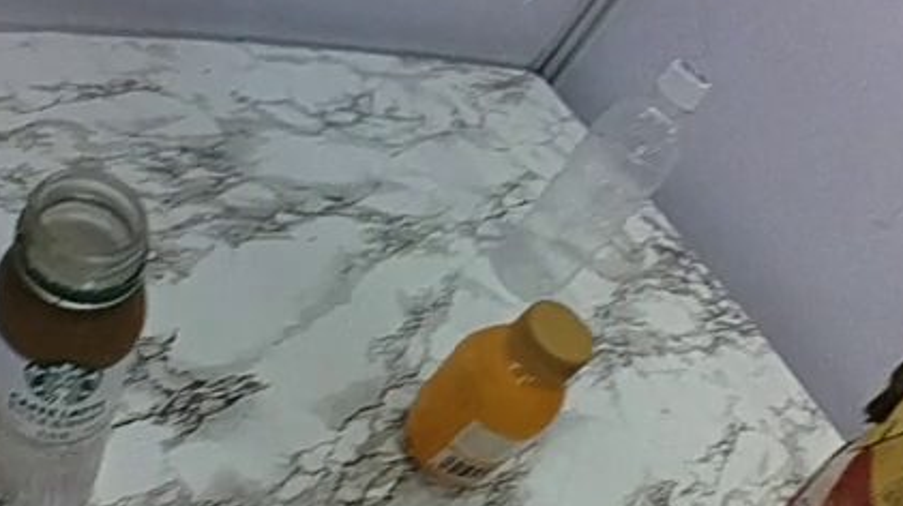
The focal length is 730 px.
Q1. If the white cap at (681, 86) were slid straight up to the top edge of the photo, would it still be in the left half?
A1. No

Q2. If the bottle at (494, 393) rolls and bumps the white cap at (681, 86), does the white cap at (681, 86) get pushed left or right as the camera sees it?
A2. Right

